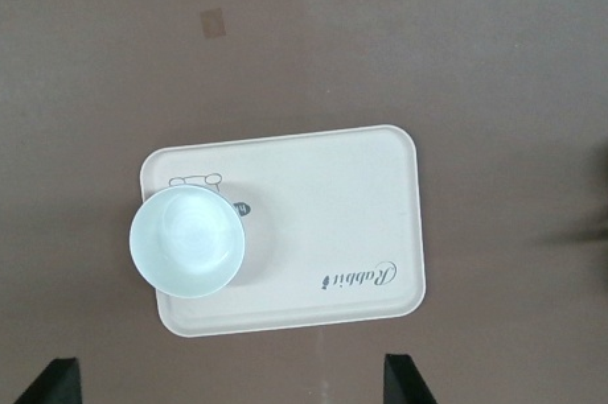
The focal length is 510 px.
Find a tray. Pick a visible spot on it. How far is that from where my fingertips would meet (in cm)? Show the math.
Where the fingertips would meet: at (235, 365), depth ≈ 16.4 cm
Tray: at (329, 198), depth ≈ 57.5 cm
Ahead = object depth − fingertip depth = 57.5 − 16.4 = 41.1 cm
Right of the fingertips ≈ 8.0 cm
Down from the fingertips ≈ -3.2 cm
Distance = √(ahead² + right² + down²) = √(41.1² + 8.0² + (-3.2)²) = 42.0 cm
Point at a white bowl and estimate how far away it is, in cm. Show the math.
Pixel: (188, 235)
Opposite edges: (130, 241), (243, 241)
Span in pixels = 243 − 130 = 113 px
True span ≈ 11.7 cm
Depth = focal length × true span ÷ span in pixels = 510 × 11.7 ÷ 113 = 52.8 cm
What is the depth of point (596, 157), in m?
0.568
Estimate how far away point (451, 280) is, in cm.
58.7
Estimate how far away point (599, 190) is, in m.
0.572
